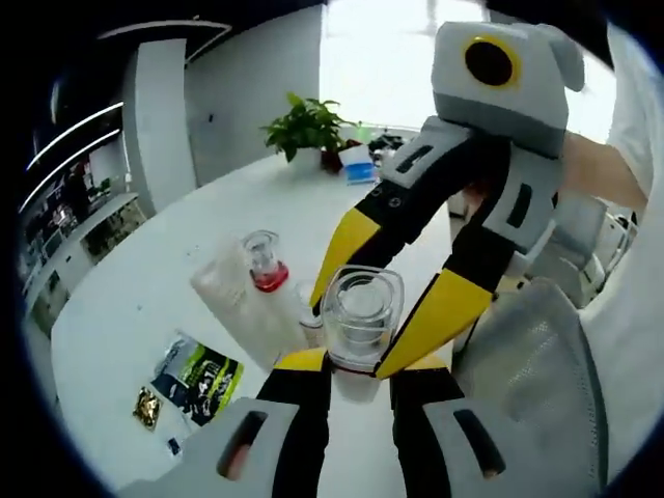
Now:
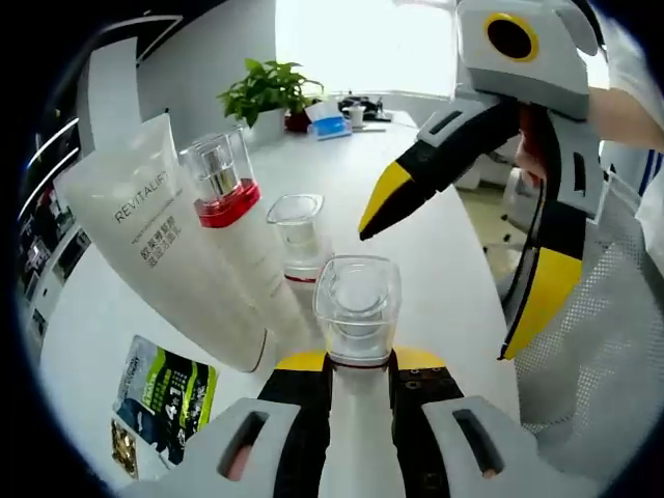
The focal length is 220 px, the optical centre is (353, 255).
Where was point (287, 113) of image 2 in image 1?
[324, 149]
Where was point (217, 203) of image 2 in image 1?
[264, 278]
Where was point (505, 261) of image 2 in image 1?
hidden
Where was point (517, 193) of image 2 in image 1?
hidden
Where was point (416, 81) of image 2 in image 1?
hidden
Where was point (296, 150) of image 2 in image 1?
[326, 193]
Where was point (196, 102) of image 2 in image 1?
[240, 114]
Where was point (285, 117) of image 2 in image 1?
[322, 152]
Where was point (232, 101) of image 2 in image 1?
[274, 133]
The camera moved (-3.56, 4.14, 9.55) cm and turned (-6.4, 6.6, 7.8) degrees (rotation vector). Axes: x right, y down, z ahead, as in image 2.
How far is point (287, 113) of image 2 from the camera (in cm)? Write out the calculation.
In image 1: (324, 149)
Lens distortion: too large to triangulate
Depth ≈ 77.0 cm
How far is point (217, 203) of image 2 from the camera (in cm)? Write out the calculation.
In image 1: (264, 278)
Lens distortion: too large to triangulate
Depth ≈ 9.9 cm
